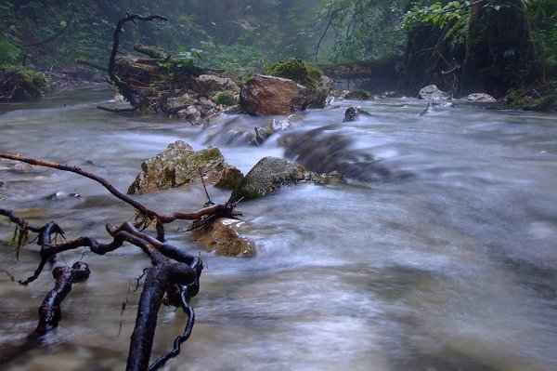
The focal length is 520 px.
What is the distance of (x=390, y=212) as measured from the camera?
3779 millimetres

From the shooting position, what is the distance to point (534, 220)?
3.59 meters

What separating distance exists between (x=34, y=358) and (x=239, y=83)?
34.2ft

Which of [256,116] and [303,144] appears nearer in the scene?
[303,144]

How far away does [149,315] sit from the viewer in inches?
52.3

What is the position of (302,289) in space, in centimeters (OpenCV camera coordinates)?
(11, 48, 240)

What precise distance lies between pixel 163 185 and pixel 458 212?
2472 millimetres

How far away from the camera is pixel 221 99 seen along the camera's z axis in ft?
34.7

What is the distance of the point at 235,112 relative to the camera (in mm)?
9547

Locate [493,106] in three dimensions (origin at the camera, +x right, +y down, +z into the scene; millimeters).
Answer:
(3886, -1427, 9461)

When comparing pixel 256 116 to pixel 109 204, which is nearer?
pixel 109 204

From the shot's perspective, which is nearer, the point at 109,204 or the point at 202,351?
the point at 202,351

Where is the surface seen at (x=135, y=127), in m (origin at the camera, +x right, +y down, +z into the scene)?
(-2.53, -1.02, 9.24)

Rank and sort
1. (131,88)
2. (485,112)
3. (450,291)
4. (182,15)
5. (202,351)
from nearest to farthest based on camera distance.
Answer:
1. (202,351)
2. (450,291)
3. (485,112)
4. (131,88)
5. (182,15)

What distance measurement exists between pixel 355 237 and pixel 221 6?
3144 cm

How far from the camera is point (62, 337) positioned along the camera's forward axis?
1.80 m

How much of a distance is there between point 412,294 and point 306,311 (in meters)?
0.54

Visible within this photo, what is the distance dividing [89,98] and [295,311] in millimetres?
14126

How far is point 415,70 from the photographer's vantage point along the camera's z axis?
14.9 m

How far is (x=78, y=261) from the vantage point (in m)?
2.53

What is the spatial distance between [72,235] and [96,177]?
1.32 meters

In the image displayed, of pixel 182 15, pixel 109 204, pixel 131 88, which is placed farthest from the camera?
pixel 182 15

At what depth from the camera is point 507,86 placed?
10.2 m
